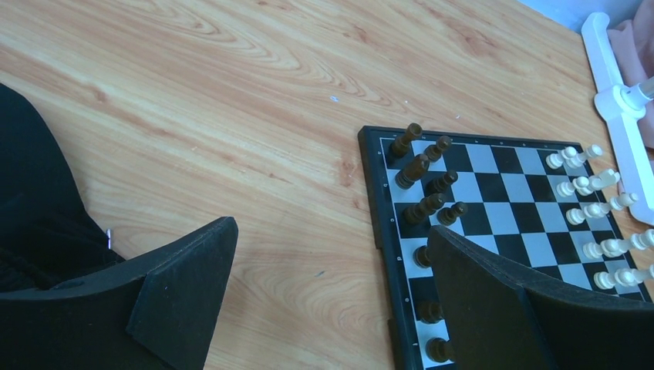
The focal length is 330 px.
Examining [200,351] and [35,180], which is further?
[35,180]

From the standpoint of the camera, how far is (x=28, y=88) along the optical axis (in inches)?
9.74

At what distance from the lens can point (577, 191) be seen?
1.171 feet

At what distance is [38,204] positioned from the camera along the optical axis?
185mm

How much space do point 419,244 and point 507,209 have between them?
0.355 ft

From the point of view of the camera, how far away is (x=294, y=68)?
331mm

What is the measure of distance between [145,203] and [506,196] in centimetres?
31.6

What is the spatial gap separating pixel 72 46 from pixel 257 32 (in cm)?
15.8

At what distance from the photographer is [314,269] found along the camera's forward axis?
25.7cm

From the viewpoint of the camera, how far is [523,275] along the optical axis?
0.284 feet

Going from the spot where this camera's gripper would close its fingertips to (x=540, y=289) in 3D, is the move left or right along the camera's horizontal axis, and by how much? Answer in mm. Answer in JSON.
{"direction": "right", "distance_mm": 48}

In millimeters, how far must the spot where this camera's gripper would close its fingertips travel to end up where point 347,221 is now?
133

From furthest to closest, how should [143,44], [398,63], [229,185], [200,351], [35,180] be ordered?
[398,63], [143,44], [229,185], [35,180], [200,351]

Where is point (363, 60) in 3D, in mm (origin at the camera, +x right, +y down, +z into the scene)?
(34, -140, 364)

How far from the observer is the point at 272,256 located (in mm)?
251

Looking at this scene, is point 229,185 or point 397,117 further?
point 397,117

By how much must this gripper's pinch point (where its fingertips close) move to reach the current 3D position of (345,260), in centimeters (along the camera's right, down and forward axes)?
(1.1, 3.9, 11.7)

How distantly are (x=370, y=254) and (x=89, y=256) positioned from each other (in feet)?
0.64

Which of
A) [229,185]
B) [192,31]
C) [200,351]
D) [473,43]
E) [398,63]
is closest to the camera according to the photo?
[200,351]

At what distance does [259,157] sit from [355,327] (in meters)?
0.15

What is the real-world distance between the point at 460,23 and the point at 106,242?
1.556 ft

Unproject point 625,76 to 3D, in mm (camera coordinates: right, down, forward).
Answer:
(424, -162, 477)

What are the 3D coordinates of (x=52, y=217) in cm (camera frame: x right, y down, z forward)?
(-15.6, 1.6, 18.3)

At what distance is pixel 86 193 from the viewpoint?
230 millimetres

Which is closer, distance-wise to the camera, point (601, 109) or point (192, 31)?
point (192, 31)

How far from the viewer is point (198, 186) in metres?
0.26

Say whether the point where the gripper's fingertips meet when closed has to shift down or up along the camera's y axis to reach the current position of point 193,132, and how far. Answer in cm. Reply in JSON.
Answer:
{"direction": "up", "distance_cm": 6.4}
